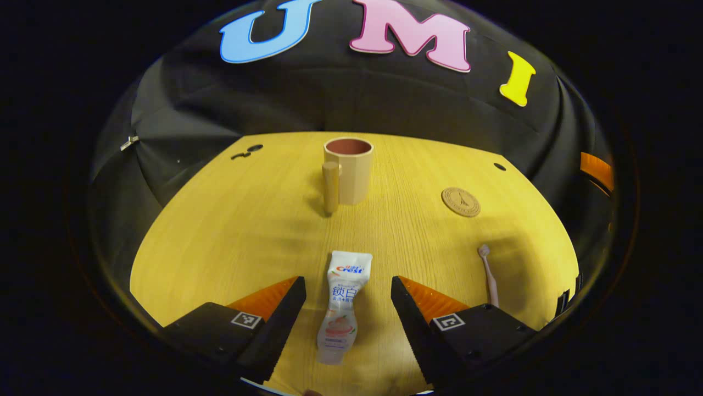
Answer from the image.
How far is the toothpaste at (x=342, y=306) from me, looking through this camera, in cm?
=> Roughly 13.2 cm from the viewpoint.
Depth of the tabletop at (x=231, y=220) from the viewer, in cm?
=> That's 24.6 cm.
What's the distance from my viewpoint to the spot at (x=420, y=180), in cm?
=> Somewhere near 36.1 cm.
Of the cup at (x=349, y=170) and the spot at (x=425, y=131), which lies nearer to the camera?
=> The cup at (x=349, y=170), I think.
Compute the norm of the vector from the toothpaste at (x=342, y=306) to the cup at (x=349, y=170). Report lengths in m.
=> About 0.188 m.
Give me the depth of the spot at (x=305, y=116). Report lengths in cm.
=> About 52.6 cm.
